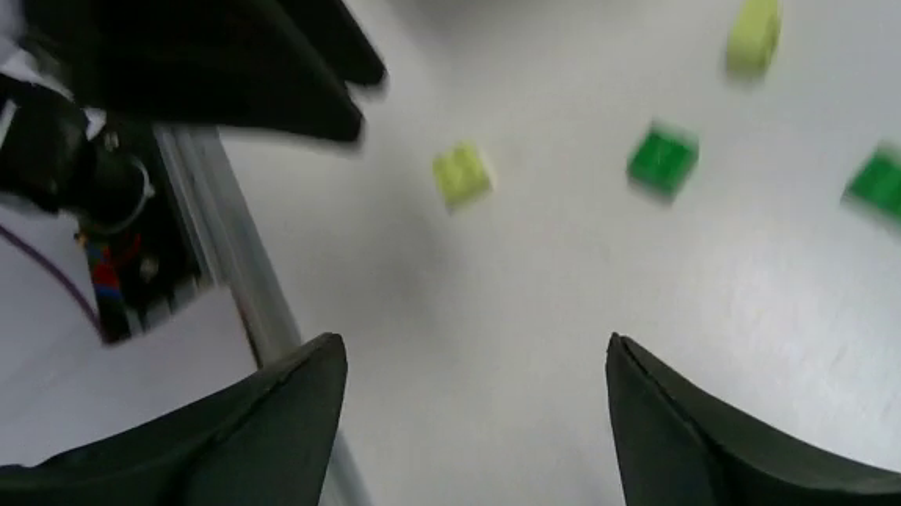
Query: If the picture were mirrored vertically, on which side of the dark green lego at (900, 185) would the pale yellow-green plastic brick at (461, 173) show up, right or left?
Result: Left.
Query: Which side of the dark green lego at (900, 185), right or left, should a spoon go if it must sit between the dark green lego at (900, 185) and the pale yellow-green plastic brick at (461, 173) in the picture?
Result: Left.
